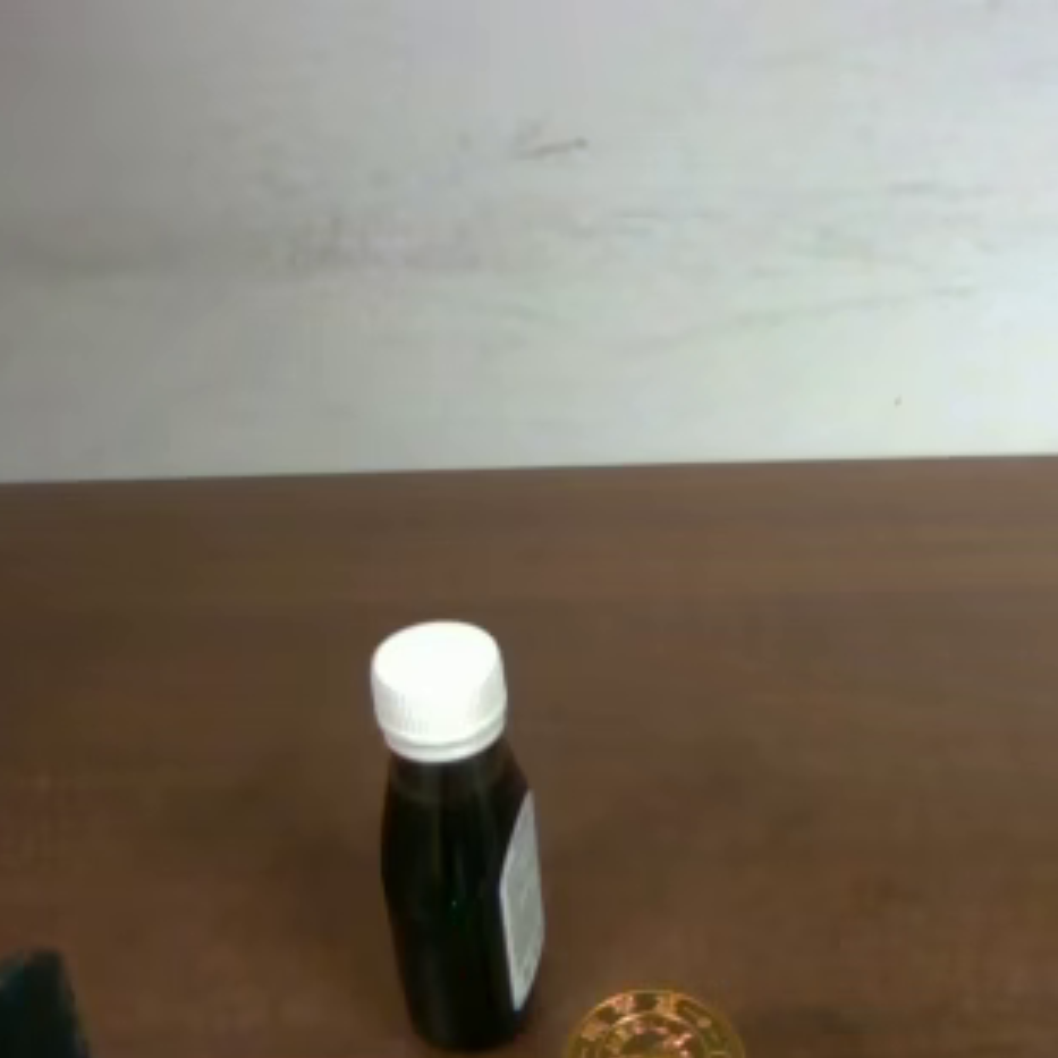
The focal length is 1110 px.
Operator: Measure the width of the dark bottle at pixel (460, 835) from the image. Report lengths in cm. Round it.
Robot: Just about 4 cm.
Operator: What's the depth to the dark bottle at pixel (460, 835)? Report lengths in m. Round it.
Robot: Somewhere near 0.26 m.
